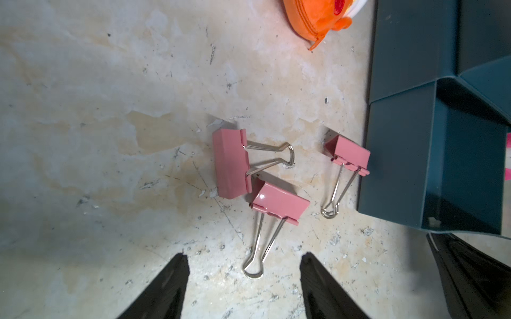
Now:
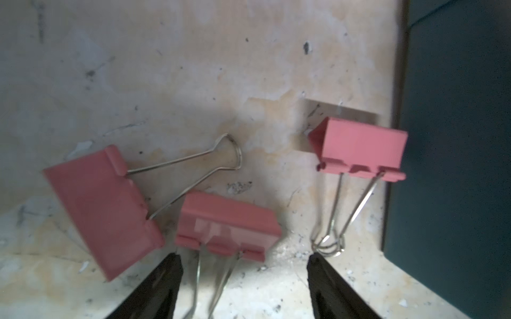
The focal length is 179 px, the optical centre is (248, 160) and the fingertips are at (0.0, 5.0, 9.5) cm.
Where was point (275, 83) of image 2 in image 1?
[311, 113]
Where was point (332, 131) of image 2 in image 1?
[339, 141]
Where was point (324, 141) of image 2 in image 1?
[336, 146]
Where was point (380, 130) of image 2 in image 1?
[359, 147]
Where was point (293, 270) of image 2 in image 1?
[310, 223]
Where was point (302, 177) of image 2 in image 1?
[319, 167]
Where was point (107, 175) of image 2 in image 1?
[238, 144]
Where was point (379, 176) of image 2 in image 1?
[358, 171]
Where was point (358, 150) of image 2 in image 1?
[350, 154]
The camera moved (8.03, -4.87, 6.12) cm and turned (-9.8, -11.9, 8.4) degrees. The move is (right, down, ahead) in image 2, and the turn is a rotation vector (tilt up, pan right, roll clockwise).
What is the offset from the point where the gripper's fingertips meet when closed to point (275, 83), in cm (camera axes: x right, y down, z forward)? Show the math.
In image 1: (311, 113)
Lens distortion: small
Without the rotation = (311, 113) rotated by (9.8, 11.9, -8.4) degrees = (352, 58)
Shift in x = 352 − 275 = 77 px
Pixels from centre = 352 − 248 = 104 px
Depth = (focal length × move right − pixels from centre × move ahead) ÷ shift = (179 × 8.03 − 104 × 6.12) ÷ 77 = (1437.37 − 636.48) ÷ 77 = 800.89 ÷ 77 = 10.4 cm
Right of the camera ≈ 1.6 cm
Down from the camera ≈ -4.2 cm
Offset = (right, down, depth) − fingertips = (1.6, -4.2, 10.4) − (0.0, 5.0, 9.5) = (1.6, -9.2, 0.9) cm
Between the fingers? no
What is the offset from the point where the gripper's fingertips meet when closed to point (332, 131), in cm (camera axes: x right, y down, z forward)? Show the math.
In image 1: (339, 141)
Lens distortion: small
Without the rotation = (339, 141) rotated by (9.8, 11.9, -8.4) degrees = (391, 85)
Shift in x = 391 − 332 = 59 px
Pixels from centre = 391 − 248 = 143 px
Depth = (focal length × move right − pixels from centre × move ahead) ÷ shift = (179 × 8.03 − 143 × 6.12) ÷ 59 = (1437.37 − 875.16) ÷ 59 = 562.21 ÷ 59 = 9.5 cm
Right of the camera = (x − centre x) × depth ÷ focal length = (332 − 248) × 9.5 ÷ 179 = 4.5 cm
Down from the camera = (y − centre y) × depth ÷ focal length = (131 − 160) × 9.5 ÷ 179 = -1.5 cm
Offset = (right, down, depth) − fingertips = (4.5, -1.5, 9.5) − (0.0, 5.0, 9.5) = (4.5, -6.5, 0.0) cm
Between the fingers? no
